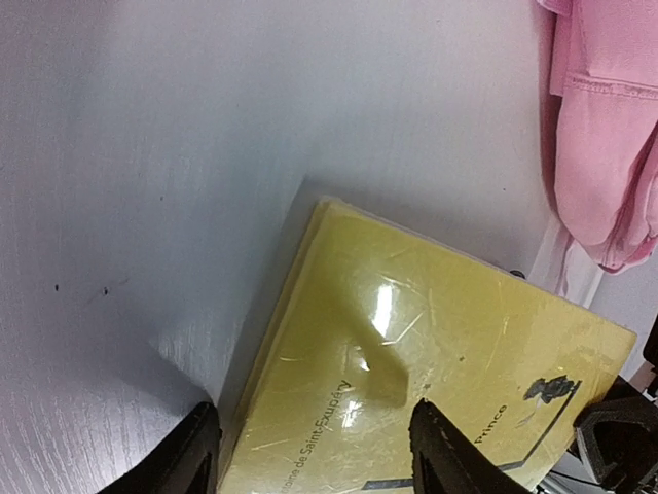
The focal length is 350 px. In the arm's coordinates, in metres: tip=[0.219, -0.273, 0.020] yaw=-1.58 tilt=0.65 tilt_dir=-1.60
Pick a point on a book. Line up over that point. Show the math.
Book: at (442, 340)
Going straight down, the gripper lands at: (313, 409)
Error right in the image ≈ 0.040 m
Error up in the image ≈ 0.016 m
Image right, in the arm's axes = (cos(yaw), sin(yaw)) = (cos(-1.58), sin(-1.58)) = (-0.009, -1.000)
Image up, in the arm's axes = (-sin(yaw), cos(yaw)) = (1.000, -0.009)
Move = error right * image right + error up * image up = 0.040 * (-0.009, -1.000) + 0.016 * (1.000, -0.009) = (0.016, -0.040) m
Target = tip + move = (0.219, -0.273) + (0.016, -0.040) = (0.235, -0.313) m
Length of the move = sqrt(0.016^2 + (-0.040)^2) = 0.043 m
Lined up to begin with (within 0.02 m)? 0.043 >= 0.02, so no
